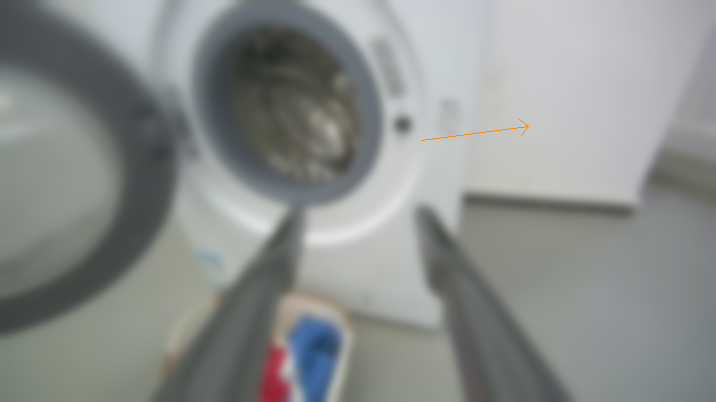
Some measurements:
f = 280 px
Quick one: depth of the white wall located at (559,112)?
approximately 33.2in
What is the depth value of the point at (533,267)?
approximately 31.1in
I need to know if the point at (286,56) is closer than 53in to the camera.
yep
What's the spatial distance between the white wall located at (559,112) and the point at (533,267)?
approximately 19.1in
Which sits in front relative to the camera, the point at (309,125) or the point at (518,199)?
the point at (309,125)
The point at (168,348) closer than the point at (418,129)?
nope
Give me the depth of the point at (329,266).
approximately 23.3in
